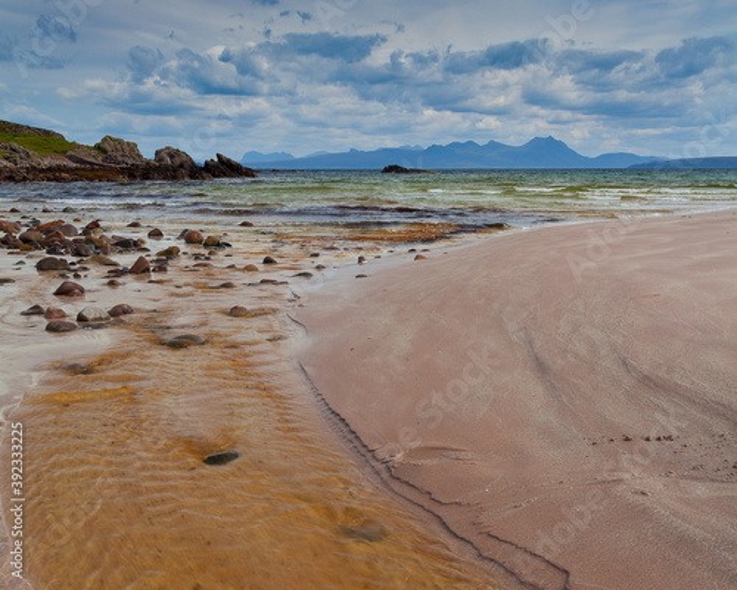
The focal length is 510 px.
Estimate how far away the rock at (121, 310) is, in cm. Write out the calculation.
Opposite edges: (107, 313), (132, 307)
Actual size ≈ 29.1 cm
Apparent size = sqrt((132 - 107)^2 + (313 - 307)^2) = 26 px
Depth = focal length * actual size / apparent size = 510 * 29.1 / 26 = 570.8 cm
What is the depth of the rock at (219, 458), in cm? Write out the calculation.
Opposite edges: (203, 461), (239, 455)
Actual size ≈ 21.3 cm
Apparent size = sqrt((239 - 203)^2 + (461 - 455)^2) = 36 px
Depth = focal length * actual size / apparent size = 510 * 21.3 / 36 = 301.8 cm
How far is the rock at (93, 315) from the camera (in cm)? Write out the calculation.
Opposite edges: (76, 316), (109, 316)
Actual size ≈ 35.9 cm
Apparent size = 109 - 76 = 33 px
Depth = focal length * actual size / apparent size = 510 * 35.9 / 33 = 554.8 cm
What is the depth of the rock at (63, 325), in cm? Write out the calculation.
Opposite edges: (45, 326), (78, 326)
Actual size ≈ 33.3 cm
Apparent size = 78 - 45 = 33 px
Depth = focal length * actual size / apparent size = 510 * 33.3 / 33 = 514.6 cm
